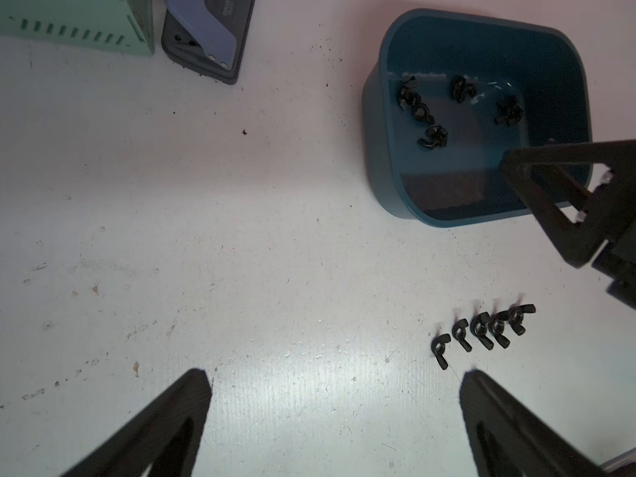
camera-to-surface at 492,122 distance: 30.5 centimetres.
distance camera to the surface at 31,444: 19.6 centimetres.
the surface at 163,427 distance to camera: 7.7 centimetres.
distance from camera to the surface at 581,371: 35.1 centimetres.
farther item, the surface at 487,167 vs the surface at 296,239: The surface at 487,167.
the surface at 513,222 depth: 31.5 centimetres.
